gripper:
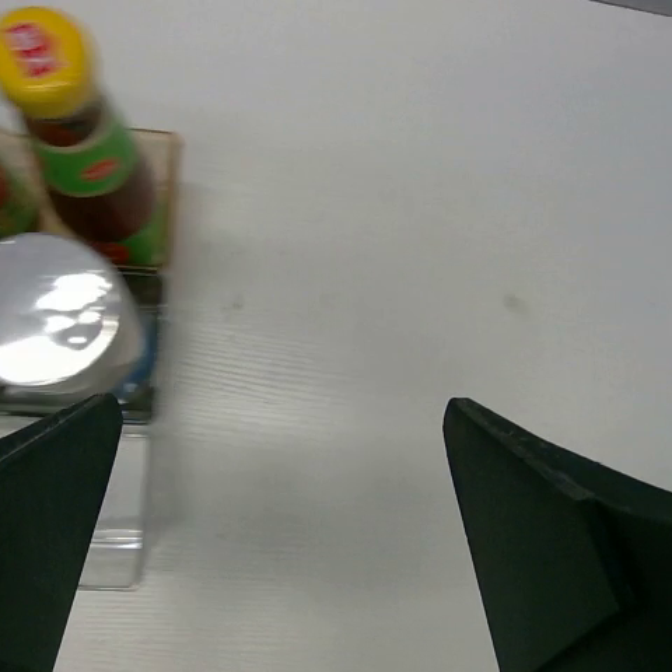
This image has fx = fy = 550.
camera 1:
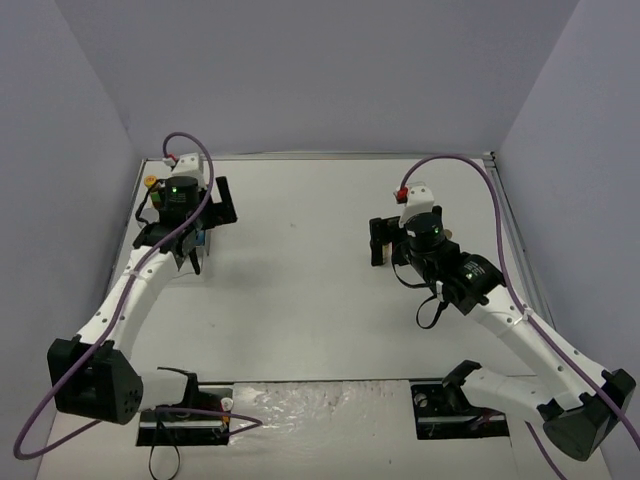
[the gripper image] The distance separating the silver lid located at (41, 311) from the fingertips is 4.0 inches.
